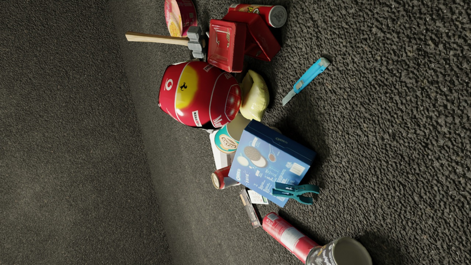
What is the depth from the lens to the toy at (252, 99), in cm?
102.7
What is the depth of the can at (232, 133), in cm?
116.5
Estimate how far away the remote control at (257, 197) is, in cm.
119.8
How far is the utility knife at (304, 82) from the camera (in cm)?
84.0
